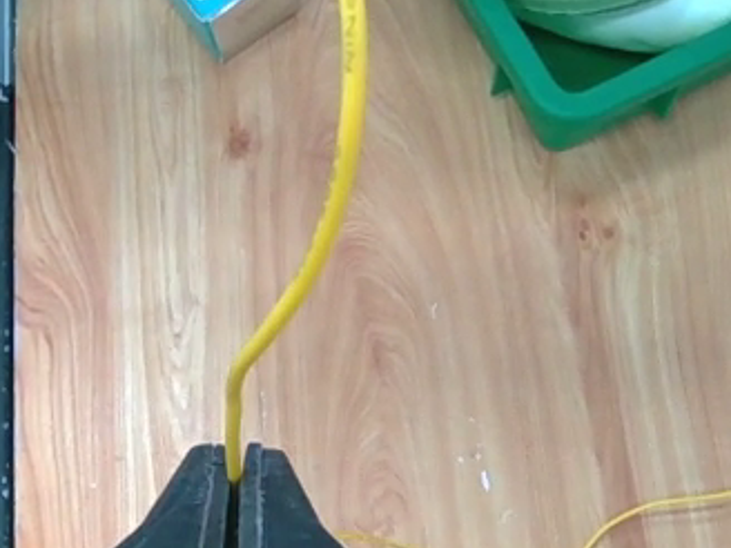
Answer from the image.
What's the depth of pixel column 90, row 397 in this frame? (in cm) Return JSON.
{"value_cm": 43.2}
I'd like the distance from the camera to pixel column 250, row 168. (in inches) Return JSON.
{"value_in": 18.5}
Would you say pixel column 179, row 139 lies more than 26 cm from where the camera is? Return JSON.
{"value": true}
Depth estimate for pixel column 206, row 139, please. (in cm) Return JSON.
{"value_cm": 47.5}
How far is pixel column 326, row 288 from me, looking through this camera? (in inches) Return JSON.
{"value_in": 17.6}
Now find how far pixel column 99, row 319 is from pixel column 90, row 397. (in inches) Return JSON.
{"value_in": 1.5}
